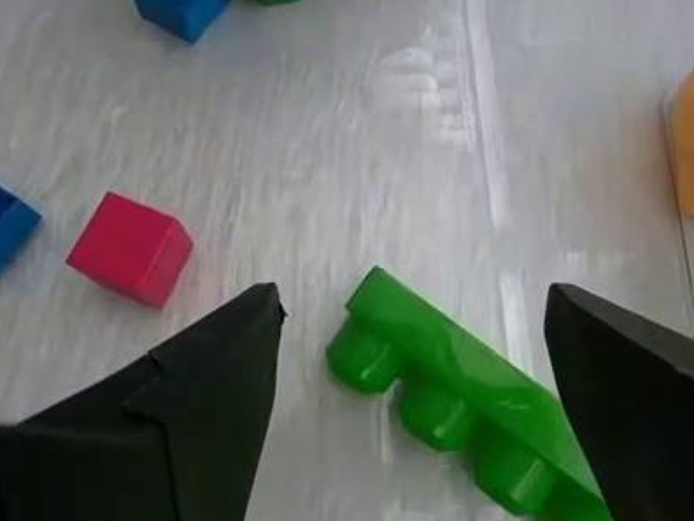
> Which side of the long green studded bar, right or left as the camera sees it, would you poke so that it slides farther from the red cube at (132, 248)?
Left
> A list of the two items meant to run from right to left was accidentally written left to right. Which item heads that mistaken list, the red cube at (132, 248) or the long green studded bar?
The red cube
